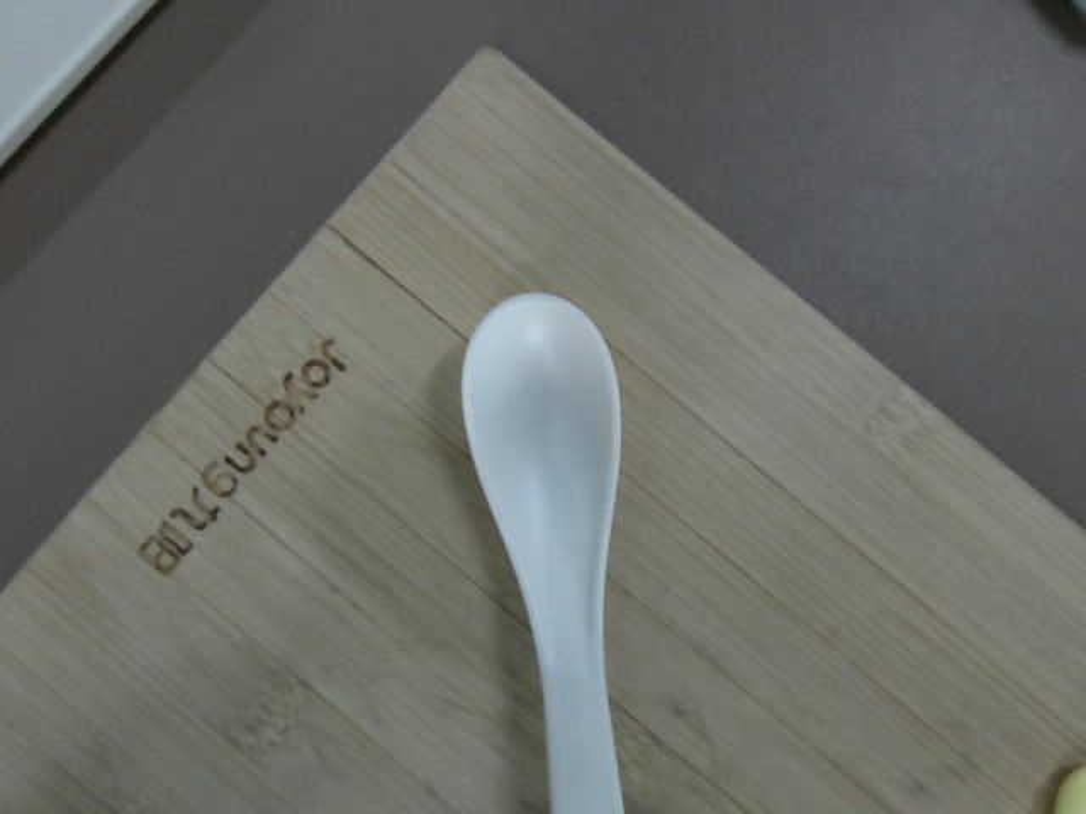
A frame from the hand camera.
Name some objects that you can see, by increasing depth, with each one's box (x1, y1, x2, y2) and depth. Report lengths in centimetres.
white spoon: [462, 293, 623, 814]; 18.1 cm
wooden cutting board: [0, 51, 1086, 814]; 19.4 cm
white tray: [0, 0, 154, 164]; 20.6 cm

